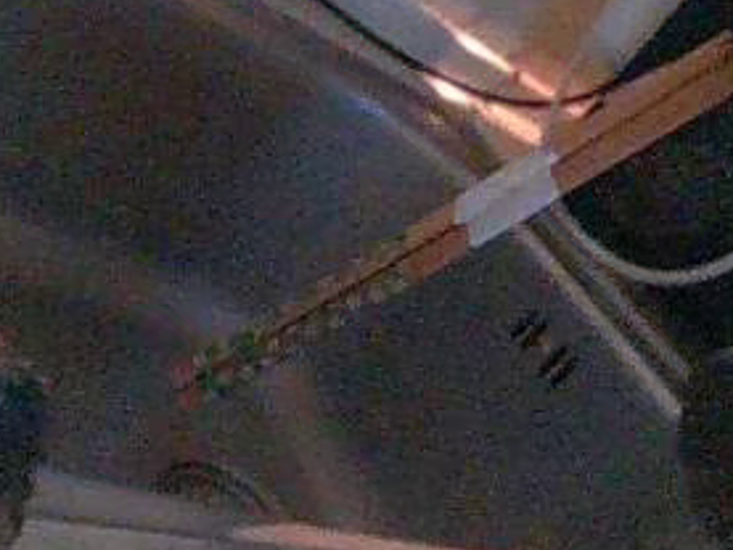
**From this vantage point, how far off is the surface at (557, 64), in centimeters?**
74.2

**From this vantage point, how far off is the surface at (157, 302), in centimeters?**
60.4

**From this vantage point, how far off is the surface at (564, 421), in centimeters?**
53.3

**From this vantage point, how far off is the surface at (326, 22), in centimeters?**
64.9

**From this vantage point, how far off is the surface at (543, 424), in centimeters?**
53.9

**From this vantage point, how far off is the surface at (93, 268), in centimeters?**
58.1

**Measure the surface at (170, 17) to the surface at (326, 22), straight line. Report lengths in centimeters.**
13.9

**How much distance separates the camera from the surface at (170, 17), in centimeters?**
53.3

